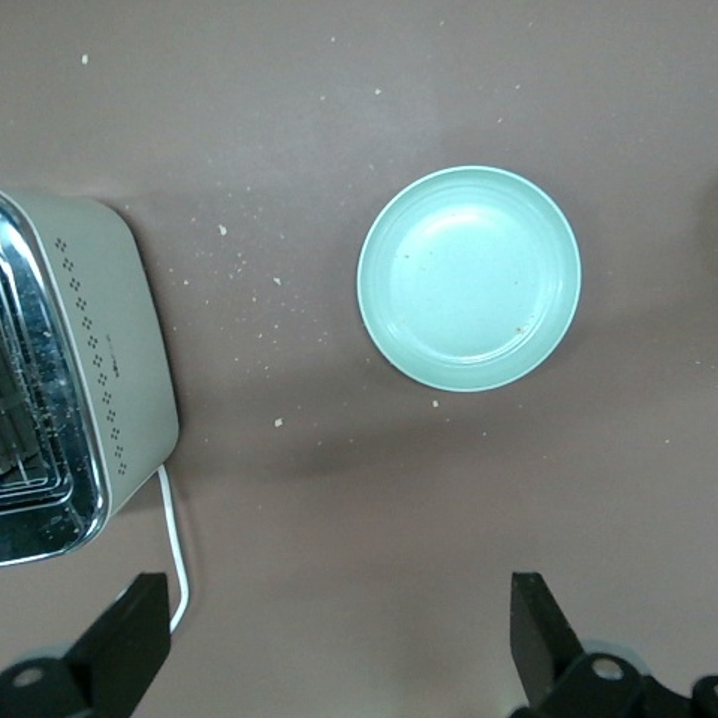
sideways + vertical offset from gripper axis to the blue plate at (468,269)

Right by 3.6 inches / up by 4.6 inches

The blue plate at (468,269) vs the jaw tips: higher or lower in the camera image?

Higher

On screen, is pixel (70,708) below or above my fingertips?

Below

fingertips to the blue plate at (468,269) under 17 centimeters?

No

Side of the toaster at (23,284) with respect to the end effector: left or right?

Left

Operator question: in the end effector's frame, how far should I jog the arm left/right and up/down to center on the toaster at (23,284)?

Left by 8.0 inches / up by 3.7 inches

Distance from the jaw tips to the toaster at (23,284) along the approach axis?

7.5 inches

